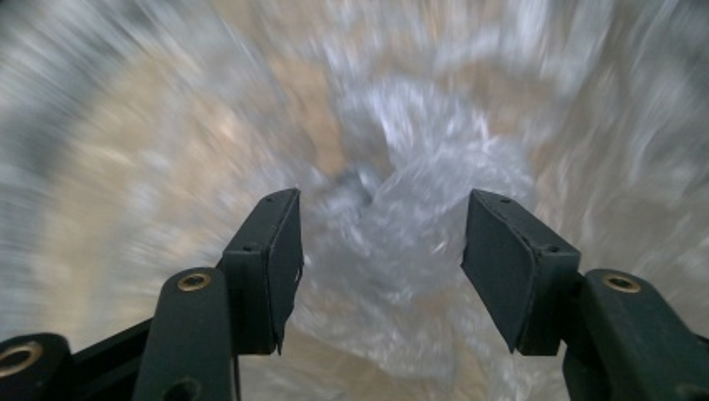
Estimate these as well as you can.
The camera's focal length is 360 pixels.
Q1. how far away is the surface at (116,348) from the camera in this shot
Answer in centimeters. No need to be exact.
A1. 7

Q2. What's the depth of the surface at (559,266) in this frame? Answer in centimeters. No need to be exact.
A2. 7

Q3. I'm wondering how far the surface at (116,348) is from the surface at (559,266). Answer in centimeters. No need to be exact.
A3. 9

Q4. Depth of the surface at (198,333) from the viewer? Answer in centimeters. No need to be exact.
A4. 6

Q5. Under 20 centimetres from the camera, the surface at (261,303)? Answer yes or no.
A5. Yes

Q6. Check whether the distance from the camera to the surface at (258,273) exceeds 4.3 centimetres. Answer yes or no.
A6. Yes

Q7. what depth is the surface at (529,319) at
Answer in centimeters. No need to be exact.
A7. 8

